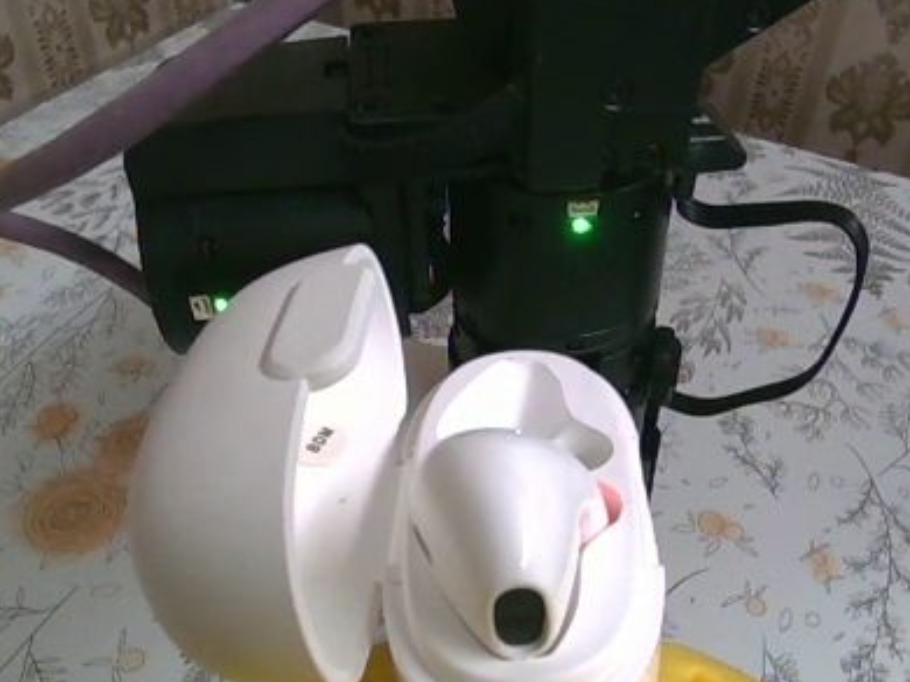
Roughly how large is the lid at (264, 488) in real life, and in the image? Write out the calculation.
Real size ~ 3.1 cm
Endpoints: (236, 678), (298, 262)
Apparent size = sqrt((298 - 236)**2 + (678 - 262)**2) = 421 px
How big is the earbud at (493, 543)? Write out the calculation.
Real size ~ 1.3 cm
Endpoints: (462, 617), (538, 439)
Apparent size = sqrt((538 - 462)**2 + (617 - 439)**2) = 194 px
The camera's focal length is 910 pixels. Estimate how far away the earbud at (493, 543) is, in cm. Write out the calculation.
Distance = focal length * real size / apparent size = 910 * 1.3 / 194 = 6.1 cm
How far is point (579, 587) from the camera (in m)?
0.062
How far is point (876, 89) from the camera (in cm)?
66.6
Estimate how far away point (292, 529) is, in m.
0.058
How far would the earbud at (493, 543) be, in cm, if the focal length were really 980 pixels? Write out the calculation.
Distance = focal length * real size / apparent size = 980 * 1.3 / 194 = 6.6 cm
